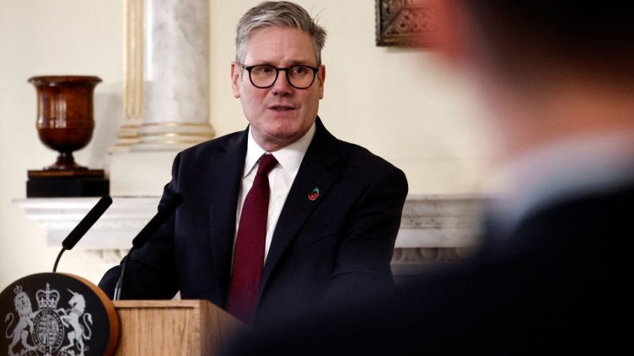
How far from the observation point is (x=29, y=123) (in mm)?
11659

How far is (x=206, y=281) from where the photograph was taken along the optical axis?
548cm

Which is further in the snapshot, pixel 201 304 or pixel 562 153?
pixel 201 304

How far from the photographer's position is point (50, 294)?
320cm

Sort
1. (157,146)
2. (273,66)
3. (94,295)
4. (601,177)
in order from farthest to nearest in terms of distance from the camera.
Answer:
(157,146) > (273,66) > (94,295) > (601,177)

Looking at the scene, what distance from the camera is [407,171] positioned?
10724 mm

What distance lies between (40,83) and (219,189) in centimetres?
510

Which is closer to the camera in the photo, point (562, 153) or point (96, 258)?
point (562, 153)

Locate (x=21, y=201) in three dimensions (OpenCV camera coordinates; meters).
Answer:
(-1.56, 0.12, 10.76)

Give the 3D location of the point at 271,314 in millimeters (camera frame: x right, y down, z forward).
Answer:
(-119, 354, 5286)

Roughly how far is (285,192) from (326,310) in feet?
14.1

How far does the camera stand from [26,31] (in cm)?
1172

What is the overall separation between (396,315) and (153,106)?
979 centimetres

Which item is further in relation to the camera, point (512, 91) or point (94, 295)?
point (94, 295)

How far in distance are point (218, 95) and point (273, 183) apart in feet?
18.4

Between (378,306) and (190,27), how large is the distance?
9.77m

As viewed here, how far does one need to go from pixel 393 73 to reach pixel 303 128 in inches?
202

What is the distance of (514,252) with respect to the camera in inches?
49.2

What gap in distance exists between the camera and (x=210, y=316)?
3429mm

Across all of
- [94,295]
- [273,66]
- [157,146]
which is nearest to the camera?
[94,295]

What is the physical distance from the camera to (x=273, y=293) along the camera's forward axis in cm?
531

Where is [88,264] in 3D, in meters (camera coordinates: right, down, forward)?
(-1.26, 0.48, 11.27)

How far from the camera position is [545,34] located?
1.20m
